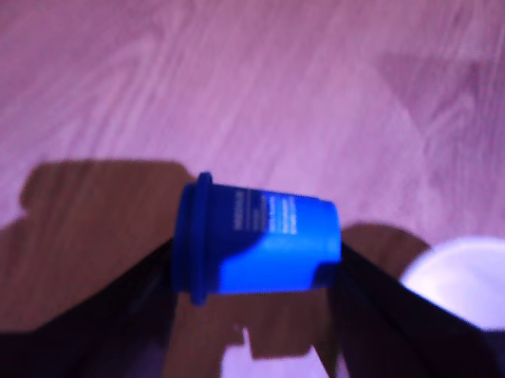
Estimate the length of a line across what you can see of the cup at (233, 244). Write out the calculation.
Real span: about 4.0 cm
Endpoints: (175, 233), (336, 265)
Span in pixels = sqrt((336 - 175)^2 + (265 - 233)^2) = 164 px
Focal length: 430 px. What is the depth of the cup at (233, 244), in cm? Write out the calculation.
Depth = focal length * real span / span in pixels = 430 * 4.0 / 164 = 10.5 cm
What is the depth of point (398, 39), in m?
0.302
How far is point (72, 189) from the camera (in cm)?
23.5
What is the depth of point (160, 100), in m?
0.263
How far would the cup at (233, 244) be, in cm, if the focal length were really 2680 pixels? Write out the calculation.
Depth = focal length * real span / span in pixels = 2680 * 4.0 / 164 = 65.4 cm
